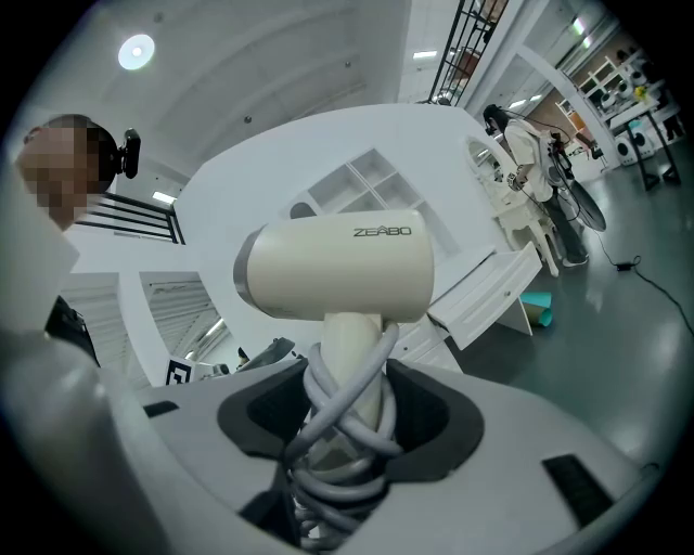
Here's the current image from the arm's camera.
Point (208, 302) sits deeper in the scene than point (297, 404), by 2.54 m.
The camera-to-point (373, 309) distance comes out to 0.09 m.
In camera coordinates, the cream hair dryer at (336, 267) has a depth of 0.09 m.
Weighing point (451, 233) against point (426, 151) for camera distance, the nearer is point (451, 233).
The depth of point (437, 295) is 0.82 m.
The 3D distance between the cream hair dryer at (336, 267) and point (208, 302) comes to 3.77 m.
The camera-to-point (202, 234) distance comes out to 1.61 m.
